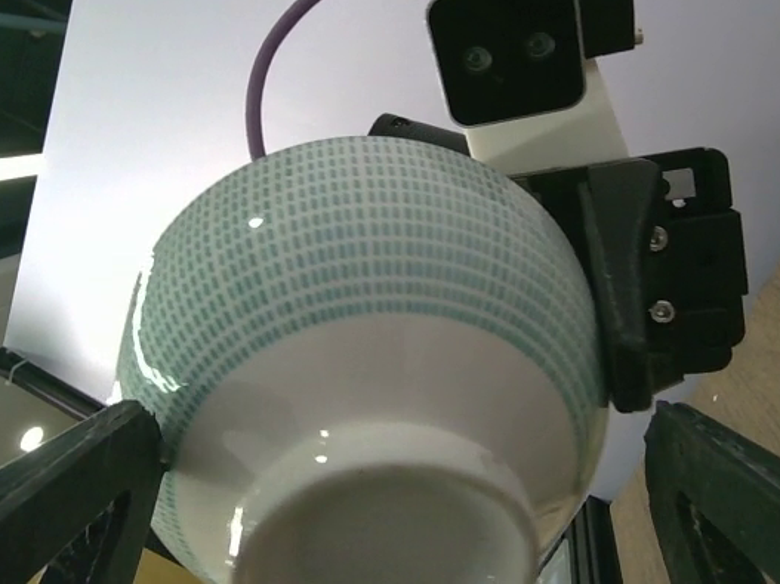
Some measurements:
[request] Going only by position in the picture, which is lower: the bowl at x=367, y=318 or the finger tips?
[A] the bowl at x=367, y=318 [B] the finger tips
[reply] [B] the finger tips
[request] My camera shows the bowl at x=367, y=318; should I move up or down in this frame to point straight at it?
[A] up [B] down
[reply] [A] up
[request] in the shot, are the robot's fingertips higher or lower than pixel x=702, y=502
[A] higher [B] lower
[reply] [A] higher
